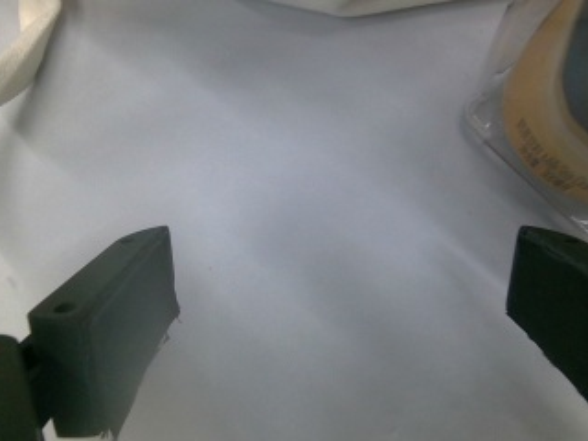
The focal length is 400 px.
**Calculate the distance from the spot at pixel column 105, row 362 to the spot at pixel column 348, row 116.
A. 10.9 centimeters
B. 18.5 centimeters**
A.

**The spot at pixel column 544, row 348 — depth?
A. 15.8 centimeters
B. 8.4 centimeters**
B.

**Which of the spot at pixel column 469, row 113 or the spot at pixel column 105, row 362 is the shorter distance from the camera?
A. the spot at pixel column 105, row 362
B. the spot at pixel column 469, row 113**
A.

**Using depth, how far is the spot at pixel column 357, row 327 from the spot at pixel column 544, row 348?
A. 2.5 centimeters
B. 5.5 centimeters
C. 0.5 centimeters
D. 1.2 centimeters**
B.

